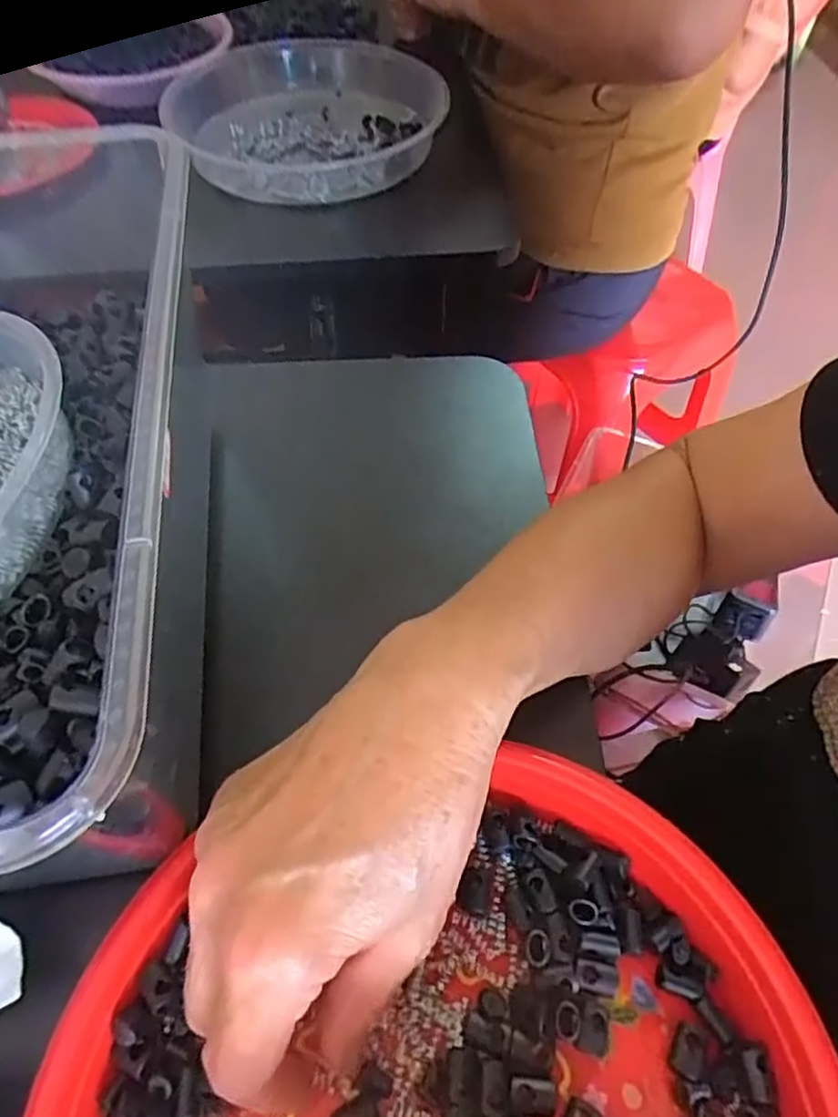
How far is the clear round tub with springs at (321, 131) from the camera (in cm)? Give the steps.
Endpoints: (158, 111), (449, 111)
Actual size ≈ 23.7 cm
Apparent size = 449 − 158 = 291 px
Focal length ≈ 660 px
Distance = focal length × actual size ÷ apparent size = 660 × 23.7 ÷ 291 = 53.8 cm
